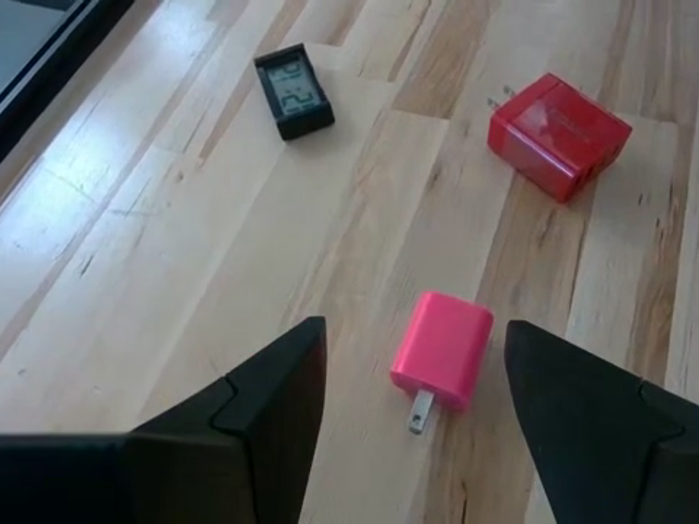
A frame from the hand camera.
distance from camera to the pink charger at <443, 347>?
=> 18.7 centimetres
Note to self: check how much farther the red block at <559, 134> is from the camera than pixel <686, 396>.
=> 4.0 centimetres
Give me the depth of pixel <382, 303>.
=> 23.7 centimetres
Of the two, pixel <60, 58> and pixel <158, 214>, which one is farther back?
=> pixel <60, 58>
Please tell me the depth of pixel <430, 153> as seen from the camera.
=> 27.4 centimetres
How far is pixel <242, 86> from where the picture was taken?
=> 32.4 centimetres
